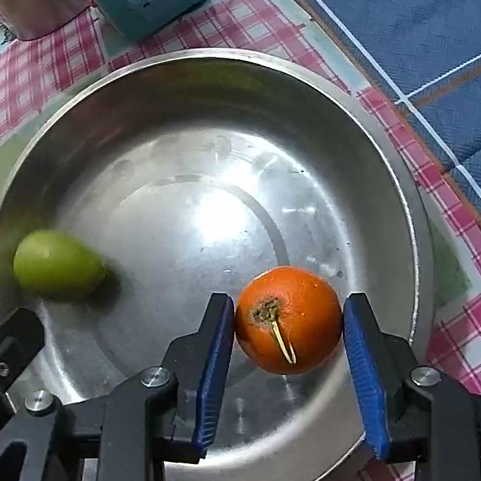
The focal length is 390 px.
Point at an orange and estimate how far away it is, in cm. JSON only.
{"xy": [287, 325], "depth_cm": 11.0}
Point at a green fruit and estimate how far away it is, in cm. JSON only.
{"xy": [52, 262], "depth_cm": 16.8}
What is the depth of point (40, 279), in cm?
16.8
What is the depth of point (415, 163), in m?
0.190
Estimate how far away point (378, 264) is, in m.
0.164
